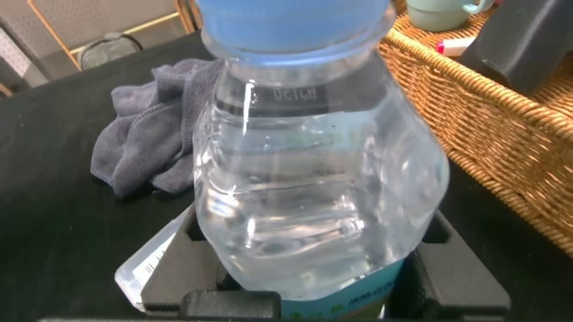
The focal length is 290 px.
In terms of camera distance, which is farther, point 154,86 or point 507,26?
point 154,86

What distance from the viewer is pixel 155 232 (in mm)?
212

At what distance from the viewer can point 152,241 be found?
18.7 cm

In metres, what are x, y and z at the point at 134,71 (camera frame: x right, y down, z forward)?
(-0.207, -0.129, 0.400)

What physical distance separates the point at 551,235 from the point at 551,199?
0.077 feet

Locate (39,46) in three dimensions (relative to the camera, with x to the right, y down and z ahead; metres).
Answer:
(-1.488, -0.719, 1.751)

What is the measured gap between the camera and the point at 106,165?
0.253m

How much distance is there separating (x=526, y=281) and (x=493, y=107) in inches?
3.71

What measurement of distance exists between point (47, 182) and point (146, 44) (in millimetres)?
1806

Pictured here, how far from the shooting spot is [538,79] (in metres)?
0.179

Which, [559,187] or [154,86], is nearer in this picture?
[559,187]

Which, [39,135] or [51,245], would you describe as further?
[39,135]

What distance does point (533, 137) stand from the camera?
0.146 m

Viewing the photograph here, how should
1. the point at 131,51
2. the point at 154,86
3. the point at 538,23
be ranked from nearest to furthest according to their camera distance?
the point at 538,23
the point at 154,86
the point at 131,51

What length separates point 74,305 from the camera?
0.183m

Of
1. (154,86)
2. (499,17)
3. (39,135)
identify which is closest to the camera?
(499,17)

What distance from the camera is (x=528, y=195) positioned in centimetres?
16.2

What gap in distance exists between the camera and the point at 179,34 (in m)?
1.860

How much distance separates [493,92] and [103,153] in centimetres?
29.3

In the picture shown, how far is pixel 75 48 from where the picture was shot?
5.601 ft

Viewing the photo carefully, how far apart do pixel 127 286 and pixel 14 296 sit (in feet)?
0.305

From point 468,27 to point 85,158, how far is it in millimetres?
405

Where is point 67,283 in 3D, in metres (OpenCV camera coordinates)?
(-0.146, 0.081, 0.194)
